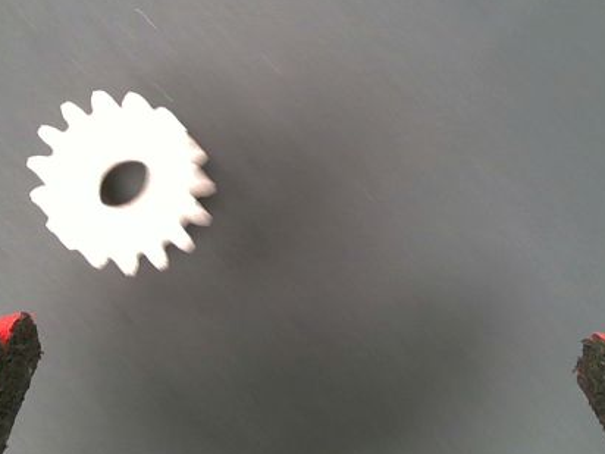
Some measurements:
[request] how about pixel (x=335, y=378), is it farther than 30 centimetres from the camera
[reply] No
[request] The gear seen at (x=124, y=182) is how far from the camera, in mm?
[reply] 143 millimetres
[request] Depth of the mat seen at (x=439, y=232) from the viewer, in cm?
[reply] 18.4 centimetres
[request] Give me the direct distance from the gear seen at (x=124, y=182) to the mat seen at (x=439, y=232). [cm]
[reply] 9.8 centimetres
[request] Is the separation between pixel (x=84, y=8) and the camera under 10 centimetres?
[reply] No
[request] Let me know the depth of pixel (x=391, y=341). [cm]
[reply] 18.3 centimetres
